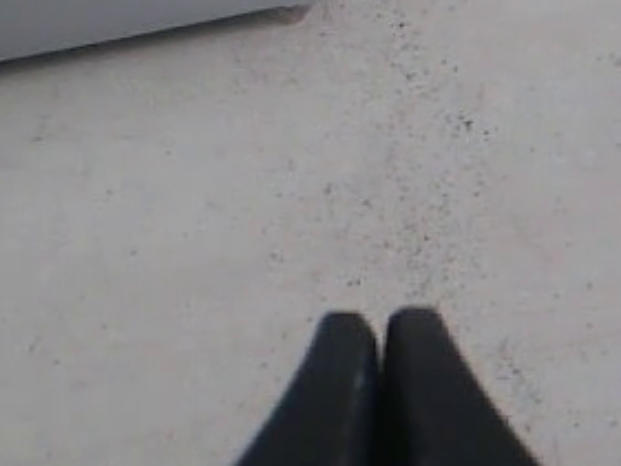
Let me know the depth of pixel x=230, y=45. Measure in inches.
Answer:
11.7
depth of pixel x=569, y=98
Measure in inches.
Answer:
10.3
Tell me how far into the scene pixel x=65, y=358 sits, measured from the camera. Measure in inches.
Answer:
10.3
Guess how far pixel x=462, y=151 is from the lens. Measure in inches.
Answer:
10.3
What's the distance between pixel x=462, y=151 and pixel x=217, y=299 in inches?
Answer:
2.7
Looking at this photo, what's the depth of pixel x=217, y=299 in inches?
Answer:
10.2
Could you estimate how far pixel x=356, y=62 is from the camera in inches?
Answer:
11.2
From where this photo was taken, how far away is pixel x=303, y=47 in inches?
Answer:
11.4
